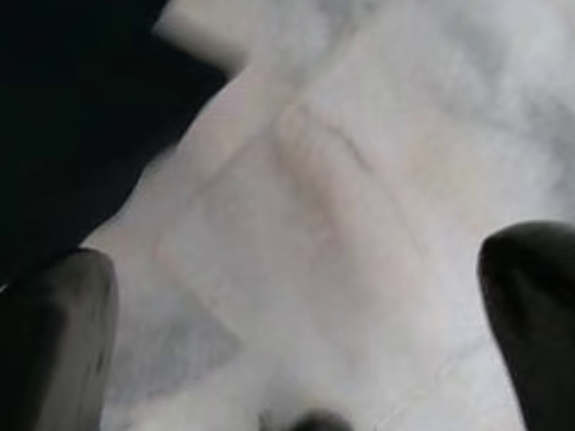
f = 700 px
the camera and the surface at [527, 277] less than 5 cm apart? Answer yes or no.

No.

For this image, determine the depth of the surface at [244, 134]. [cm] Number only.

67.1

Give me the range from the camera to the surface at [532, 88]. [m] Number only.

0.660

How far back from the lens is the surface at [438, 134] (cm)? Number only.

66.0

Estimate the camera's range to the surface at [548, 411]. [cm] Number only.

9.0

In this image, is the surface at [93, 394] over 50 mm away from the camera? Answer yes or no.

Yes.

